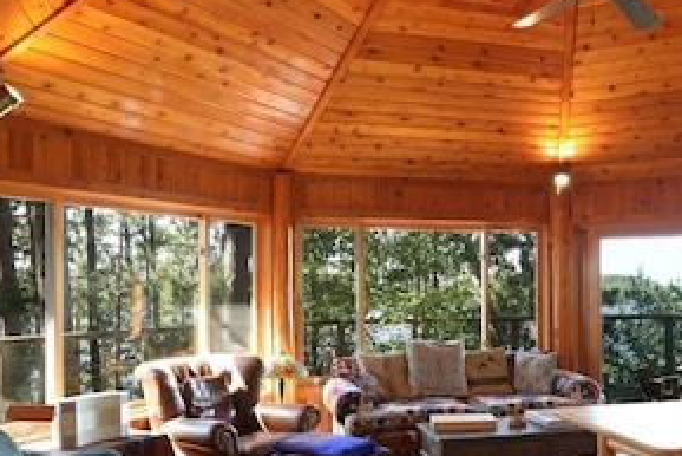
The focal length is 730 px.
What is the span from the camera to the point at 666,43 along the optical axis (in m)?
5.31

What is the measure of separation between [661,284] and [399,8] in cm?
343

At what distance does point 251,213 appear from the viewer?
645 cm

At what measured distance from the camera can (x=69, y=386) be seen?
519cm

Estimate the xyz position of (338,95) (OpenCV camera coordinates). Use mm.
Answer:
(19, -1037, 5990)

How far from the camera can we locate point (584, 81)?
19.2ft

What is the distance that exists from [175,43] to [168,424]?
7.81 feet

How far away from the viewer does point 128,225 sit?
5726 mm

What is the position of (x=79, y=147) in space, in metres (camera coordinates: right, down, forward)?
(-1.71, -0.52, 5.34)

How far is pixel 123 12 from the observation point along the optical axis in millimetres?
4528

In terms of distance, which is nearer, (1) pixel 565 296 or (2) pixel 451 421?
(2) pixel 451 421

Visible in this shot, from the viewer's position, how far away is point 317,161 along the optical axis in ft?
21.5

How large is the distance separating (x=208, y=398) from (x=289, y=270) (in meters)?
1.67

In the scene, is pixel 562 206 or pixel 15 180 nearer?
pixel 15 180

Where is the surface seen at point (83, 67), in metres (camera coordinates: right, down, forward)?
(-1.49, -0.94, 4.81)

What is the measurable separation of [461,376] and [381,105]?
92.2 inches

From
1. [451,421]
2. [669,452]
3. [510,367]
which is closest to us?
[669,452]

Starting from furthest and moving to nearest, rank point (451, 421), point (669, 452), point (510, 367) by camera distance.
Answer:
1. point (510, 367)
2. point (451, 421)
3. point (669, 452)

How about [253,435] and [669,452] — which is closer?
[669,452]

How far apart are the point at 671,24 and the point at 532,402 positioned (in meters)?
3.04

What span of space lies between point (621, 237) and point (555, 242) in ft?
2.05

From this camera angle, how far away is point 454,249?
271 inches

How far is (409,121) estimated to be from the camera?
6.22m
